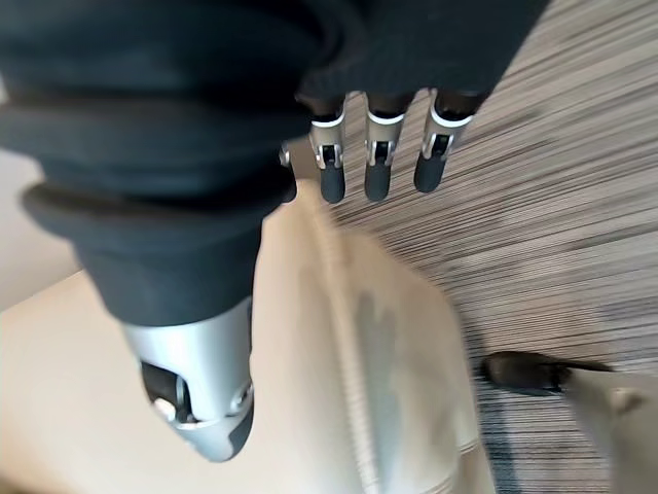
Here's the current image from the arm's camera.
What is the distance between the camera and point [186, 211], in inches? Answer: 2.0
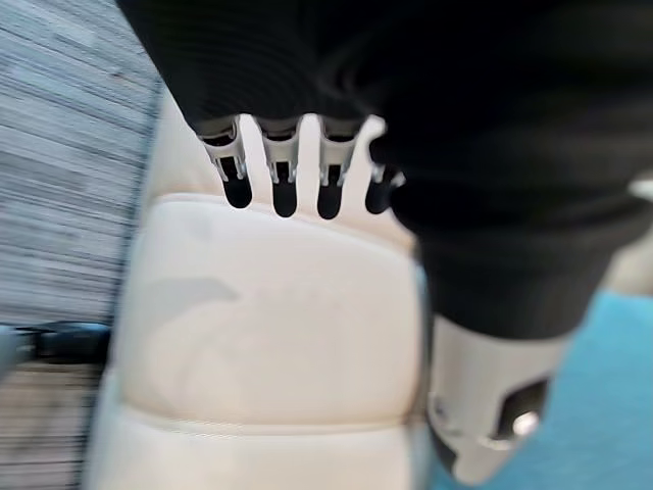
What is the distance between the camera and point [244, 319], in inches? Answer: 10.6
